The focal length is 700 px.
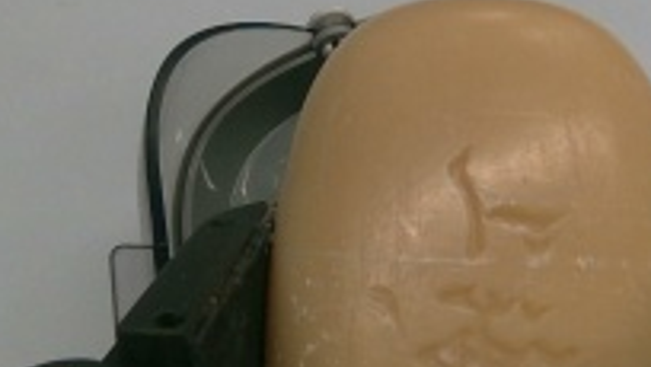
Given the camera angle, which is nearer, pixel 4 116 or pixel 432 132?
pixel 432 132

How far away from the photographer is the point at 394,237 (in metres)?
0.080

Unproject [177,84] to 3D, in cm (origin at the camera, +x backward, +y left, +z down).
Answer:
(-12.7, 2.6, -1.7)

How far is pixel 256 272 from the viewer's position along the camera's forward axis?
0.086 meters

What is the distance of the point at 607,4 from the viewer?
0.687ft

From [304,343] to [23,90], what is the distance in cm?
15.3

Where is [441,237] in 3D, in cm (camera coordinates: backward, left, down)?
(-7.9, -1.3, 0.6)

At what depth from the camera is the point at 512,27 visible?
90 millimetres

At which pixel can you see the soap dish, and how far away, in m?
[212,132], 0.145 m

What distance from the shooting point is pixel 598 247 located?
7.7 cm

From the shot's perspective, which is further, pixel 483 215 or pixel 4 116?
pixel 4 116

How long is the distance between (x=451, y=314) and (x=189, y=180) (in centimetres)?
7.9

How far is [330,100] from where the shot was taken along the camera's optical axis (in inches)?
3.65

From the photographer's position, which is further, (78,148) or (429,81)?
(78,148)

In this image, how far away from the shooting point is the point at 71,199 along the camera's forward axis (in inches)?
7.24

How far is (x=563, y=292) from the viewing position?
0.075 metres

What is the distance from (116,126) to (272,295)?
12.3cm

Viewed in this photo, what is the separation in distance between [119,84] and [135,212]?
4.2 cm
